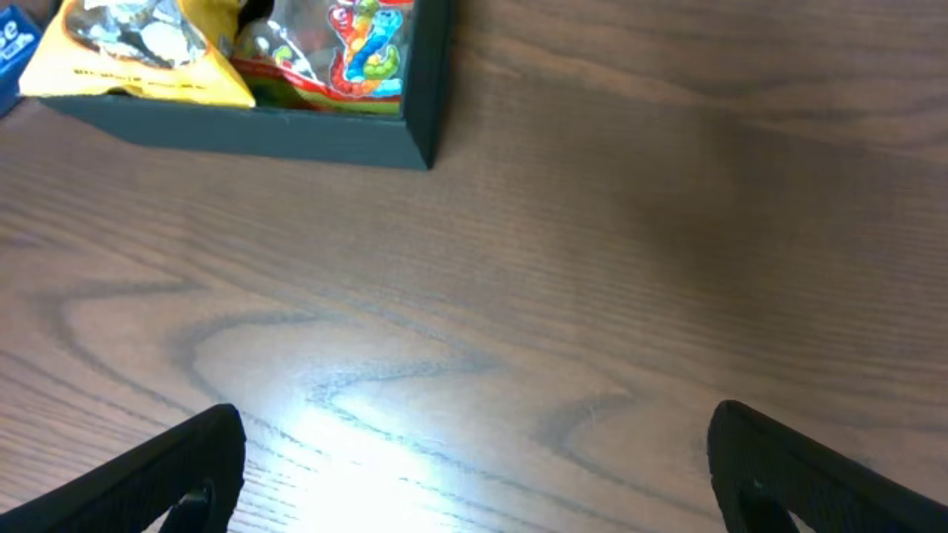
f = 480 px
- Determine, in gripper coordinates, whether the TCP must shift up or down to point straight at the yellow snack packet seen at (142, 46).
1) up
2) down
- 1) up
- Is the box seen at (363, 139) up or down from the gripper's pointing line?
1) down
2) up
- 2) up
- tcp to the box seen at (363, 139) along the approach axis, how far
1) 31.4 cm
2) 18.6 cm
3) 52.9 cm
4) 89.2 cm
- 2) 18.6 cm
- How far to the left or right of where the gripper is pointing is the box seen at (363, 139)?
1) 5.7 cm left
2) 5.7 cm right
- 1) 5.7 cm left
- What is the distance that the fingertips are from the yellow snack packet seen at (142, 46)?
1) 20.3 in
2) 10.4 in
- 2) 10.4 in
